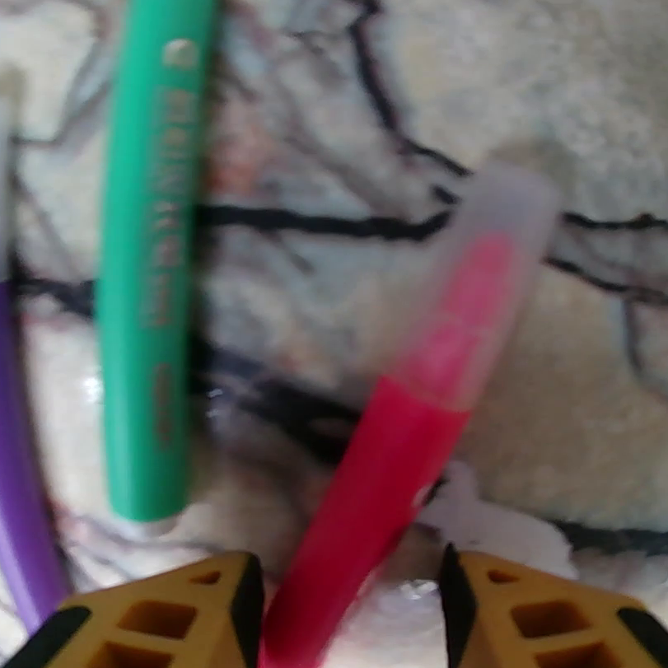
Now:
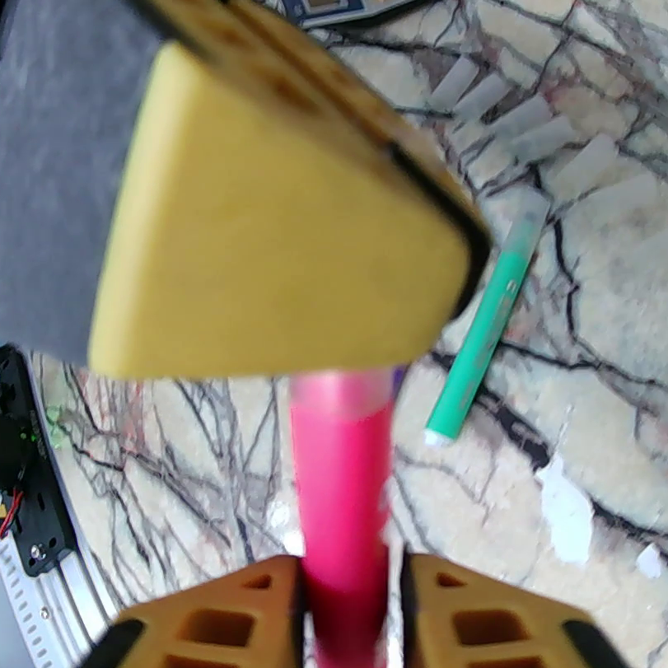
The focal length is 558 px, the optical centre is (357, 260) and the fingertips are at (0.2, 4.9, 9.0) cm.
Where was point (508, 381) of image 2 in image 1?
[259, 315]
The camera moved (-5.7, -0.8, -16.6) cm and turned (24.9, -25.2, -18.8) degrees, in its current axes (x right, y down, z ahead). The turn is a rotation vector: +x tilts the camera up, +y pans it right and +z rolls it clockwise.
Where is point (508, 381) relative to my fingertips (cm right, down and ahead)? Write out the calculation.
Same point in image 1: (259, 315)
Lens distortion: small
Corrected for the turn = (259, 315) rotated by (-24.9, 25.2, 18.8) degrees = (452, 593)
Disparity in y = 593 - 381 = 212 px
Pixels from centre = 593 - 260 = 333 px
Depth = (focal length * move down - pixels from centre * move ahead) / disparity = (558 * (-0.8) - 333 * (-16.6)) / 212 = (-446.4 - (-5527.8)) / 212 = 5081.4 / 212 = 24.0 cm
Right of the camera ≈ 6.8 cm
Down from the camera ≈ 5.5 cm
From the fingertips = (right, down, depth) - fingertips = (6.8, 5.5, 24.0) - (0.2, 4.9, 9.0) = (6.6, 0.6, 15.0) cm
Between the fingers? no
